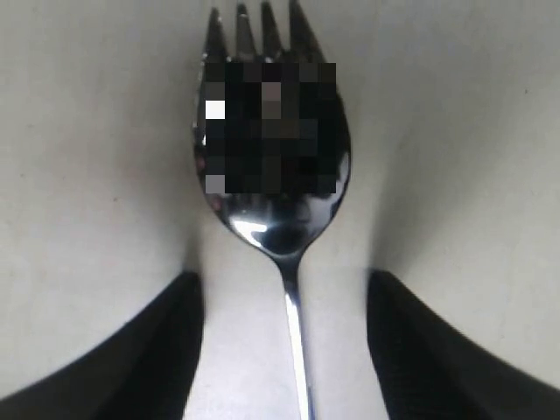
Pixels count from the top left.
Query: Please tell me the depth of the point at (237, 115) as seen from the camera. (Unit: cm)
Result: The camera is 9.9 centimeters from the point at (237, 115).
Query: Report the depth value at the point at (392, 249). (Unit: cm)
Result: The point at (392, 249) sits about 12.2 centimeters away.
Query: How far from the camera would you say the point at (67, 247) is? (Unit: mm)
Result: The depth is 117 millimeters.
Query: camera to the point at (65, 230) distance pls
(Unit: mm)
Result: 116 millimeters, roughly.
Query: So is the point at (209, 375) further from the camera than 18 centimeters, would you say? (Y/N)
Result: N.
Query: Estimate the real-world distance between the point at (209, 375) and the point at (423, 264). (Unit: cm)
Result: Just about 7.1 centimeters.
